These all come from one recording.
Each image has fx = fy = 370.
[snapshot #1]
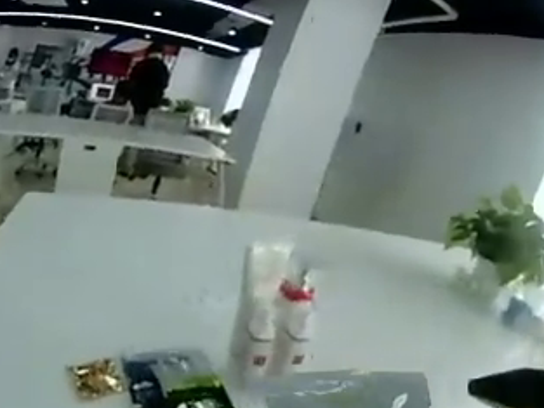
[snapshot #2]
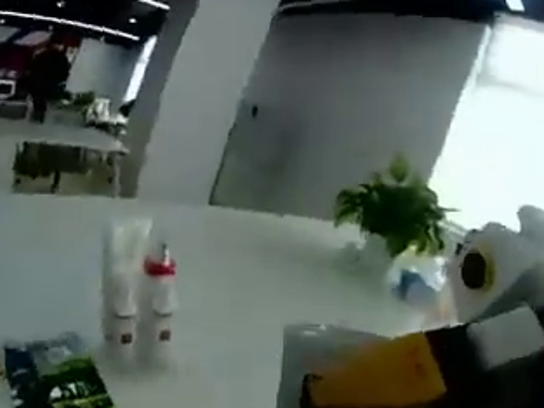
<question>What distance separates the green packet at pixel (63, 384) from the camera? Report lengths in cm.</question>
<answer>34.2</answer>
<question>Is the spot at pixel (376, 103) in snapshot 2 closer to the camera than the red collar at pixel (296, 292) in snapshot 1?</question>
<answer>No.</answer>
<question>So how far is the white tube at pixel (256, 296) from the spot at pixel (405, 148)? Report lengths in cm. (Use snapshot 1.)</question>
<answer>299.9</answer>
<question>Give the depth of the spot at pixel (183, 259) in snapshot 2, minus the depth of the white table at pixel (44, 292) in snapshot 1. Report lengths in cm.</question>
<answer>30.7</answer>
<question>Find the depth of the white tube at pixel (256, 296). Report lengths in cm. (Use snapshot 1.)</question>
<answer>41.5</answer>
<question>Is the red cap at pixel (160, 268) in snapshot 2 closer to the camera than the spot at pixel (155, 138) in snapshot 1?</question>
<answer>Yes.</answer>
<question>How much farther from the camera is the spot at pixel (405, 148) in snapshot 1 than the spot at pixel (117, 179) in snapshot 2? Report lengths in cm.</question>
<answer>61.9</answer>
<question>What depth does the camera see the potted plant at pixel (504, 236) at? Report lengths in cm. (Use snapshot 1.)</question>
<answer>93.8</answer>
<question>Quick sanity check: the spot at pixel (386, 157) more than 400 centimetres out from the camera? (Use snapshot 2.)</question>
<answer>No.</answer>
